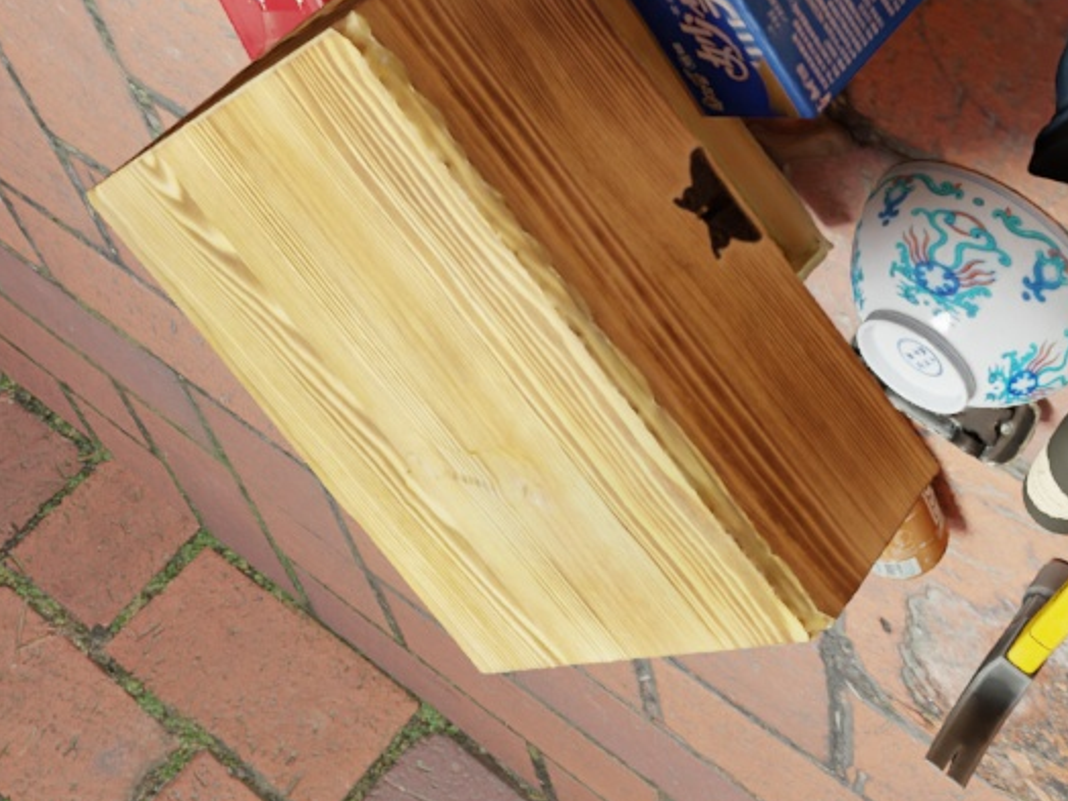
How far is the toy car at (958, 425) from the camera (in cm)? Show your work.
Edge pixels: (860, 332), (1023, 446)
True size: about 11.0 cm
Size in the image = sqrt((1023 - 860)^2 + (446 - 332)^2) = 199 px
Focal length: about 1870 px
Depth = focal length * true size / size in the image = 1870 * 11.0 / 199 = 103.4 cm
